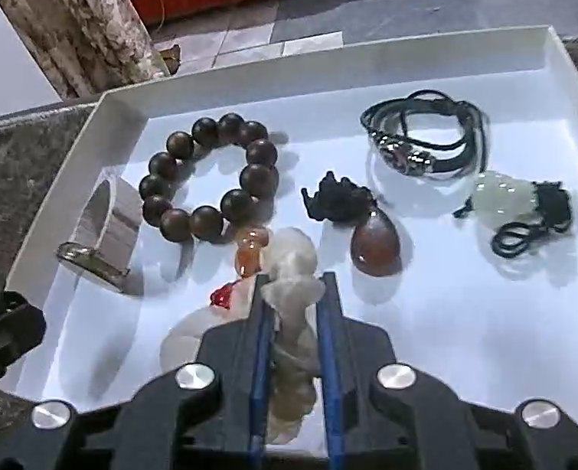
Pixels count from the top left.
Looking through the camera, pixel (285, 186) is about 27.4 cm away.
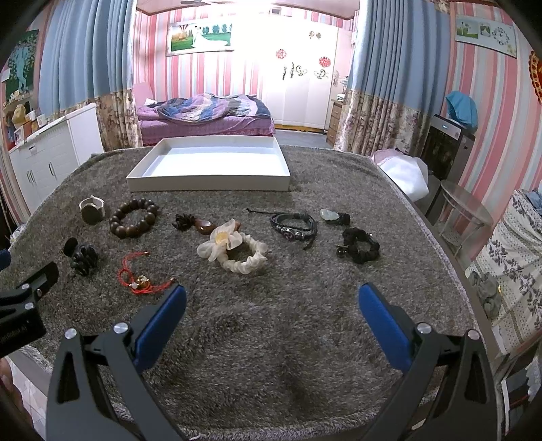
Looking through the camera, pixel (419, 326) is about 6.3 cm away.
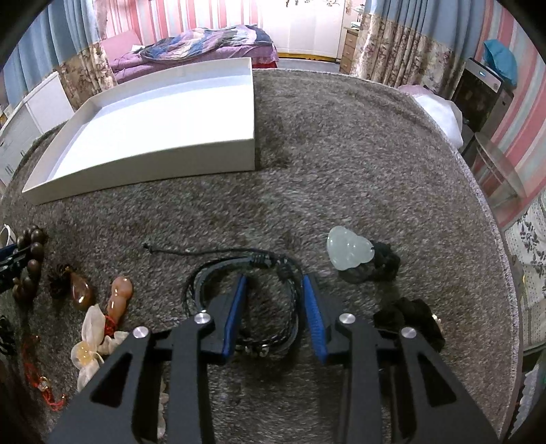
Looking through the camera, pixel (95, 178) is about 14.3 cm away.
